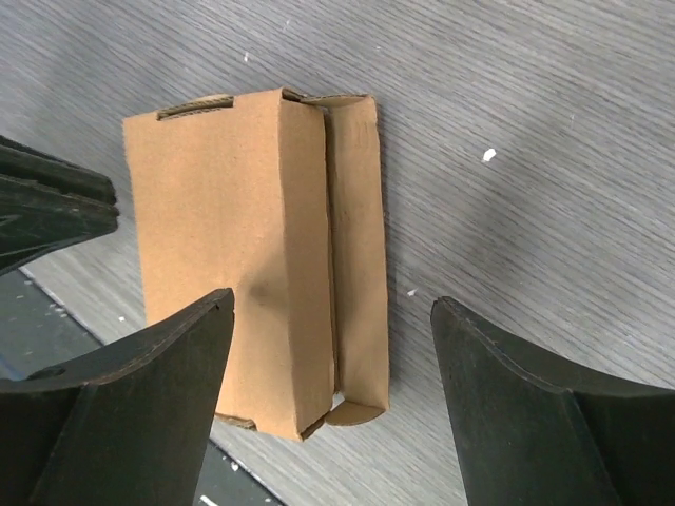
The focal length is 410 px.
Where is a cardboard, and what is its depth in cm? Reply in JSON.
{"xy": [256, 185], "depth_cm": 14.9}
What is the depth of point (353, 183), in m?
0.165
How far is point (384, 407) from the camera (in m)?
0.171
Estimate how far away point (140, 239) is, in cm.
17.8
